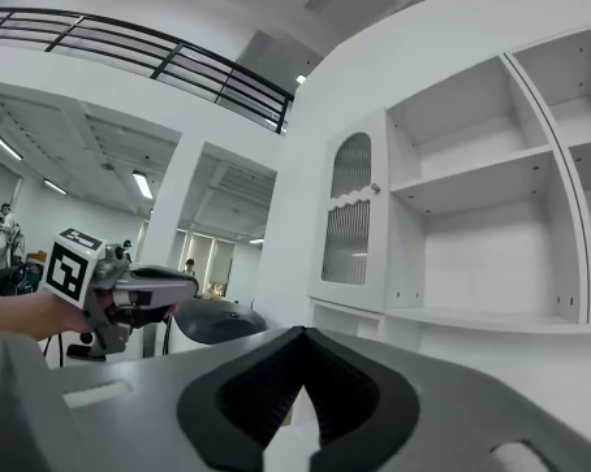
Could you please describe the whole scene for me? The view looks out past dark gripper jaws at a bright, white room with an upper level behind a black railing. On the right is a white cabinet with open, empty shelves and an arched door with ribbed panels, while on the left a hand holds a device bearing black-and-white square markers. A few people and ceiling lights can be seen in the background.
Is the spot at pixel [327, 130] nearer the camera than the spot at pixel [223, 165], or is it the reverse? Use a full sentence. Comparing the spot at pixel [327, 130] and the spot at pixel [223, 165], the smaller distance from the camera belongs to the spot at pixel [327, 130].
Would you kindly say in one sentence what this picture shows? It shows a gripper's view of a white wall cabinet with empty shelves in a large indoor space, with someone's hand holding a marker-covered device on the left.
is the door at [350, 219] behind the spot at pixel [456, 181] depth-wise Yes
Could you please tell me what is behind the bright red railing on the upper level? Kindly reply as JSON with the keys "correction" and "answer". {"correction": "The railing is black, not bright red.", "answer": "A pale wall and part of the upper level are visible behind it."}
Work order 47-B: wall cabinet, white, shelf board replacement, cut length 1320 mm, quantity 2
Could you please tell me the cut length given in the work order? The cut length given is 1320 mm.
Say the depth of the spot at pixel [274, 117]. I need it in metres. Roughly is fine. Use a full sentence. The spot at pixel [274, 117] appears at a camera distance of 2.1 m.
